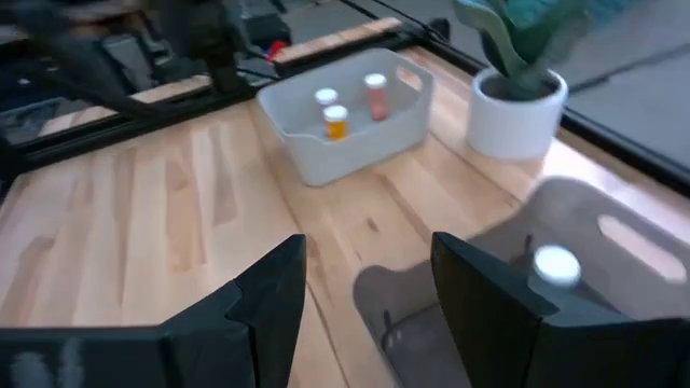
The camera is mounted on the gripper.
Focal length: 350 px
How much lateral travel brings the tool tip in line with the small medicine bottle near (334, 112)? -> Left by 0.02 m
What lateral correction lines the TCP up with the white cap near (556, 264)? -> Right by 0.13 m
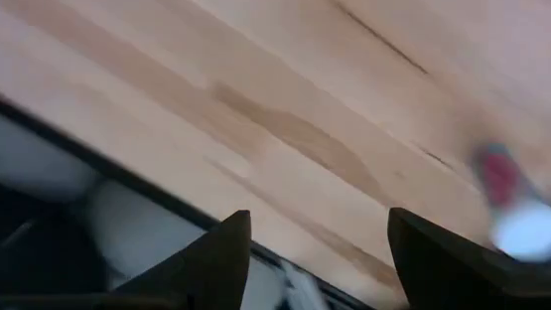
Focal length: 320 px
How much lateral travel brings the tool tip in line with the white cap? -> Right by 0.09 m
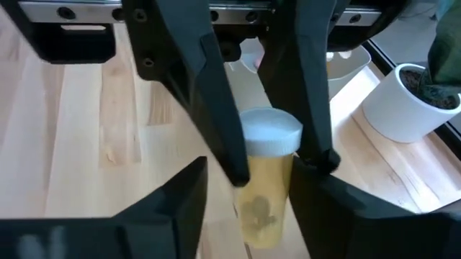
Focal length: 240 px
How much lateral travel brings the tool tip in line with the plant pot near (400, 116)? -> Right by 0.23 m
